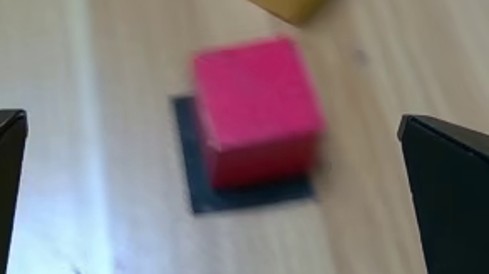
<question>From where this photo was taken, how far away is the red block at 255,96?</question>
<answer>241 millimetres</answer>
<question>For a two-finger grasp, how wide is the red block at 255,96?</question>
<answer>43 millimetres</answer>
